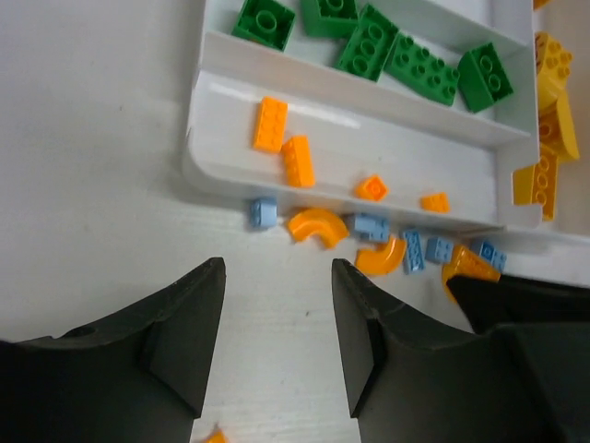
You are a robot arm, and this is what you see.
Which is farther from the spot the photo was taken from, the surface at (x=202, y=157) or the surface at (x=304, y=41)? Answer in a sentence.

Depth comparison of the surface at (x=202, y=157) and the surface at (x=304, y=41): the farther is the surface at (x=304, y=41).

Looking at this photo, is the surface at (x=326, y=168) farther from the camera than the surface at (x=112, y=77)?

yes

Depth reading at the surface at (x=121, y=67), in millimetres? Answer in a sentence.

The depth of the surface at (x=121, y=67) is 202 mm.

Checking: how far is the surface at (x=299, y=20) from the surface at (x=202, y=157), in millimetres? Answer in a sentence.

The distance from the surface at (x=299, y=20) to the surface at (x=202, y=157) is 123 mm.

